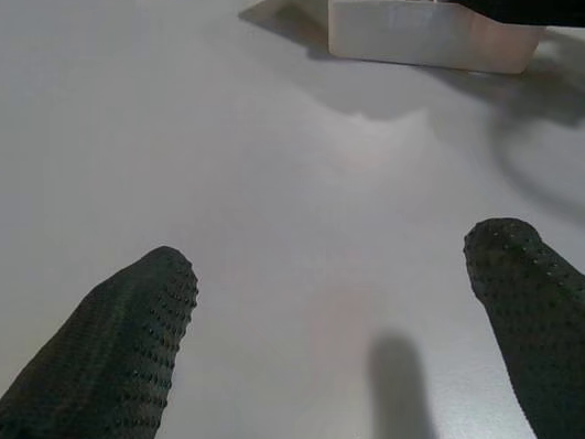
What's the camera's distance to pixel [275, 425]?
About 112 mm from the camera.

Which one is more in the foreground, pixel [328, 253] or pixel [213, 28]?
That's pixel [328, 253].

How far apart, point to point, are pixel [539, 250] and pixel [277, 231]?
About 90 mm, straight-line.

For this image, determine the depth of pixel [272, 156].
178 mm or so.

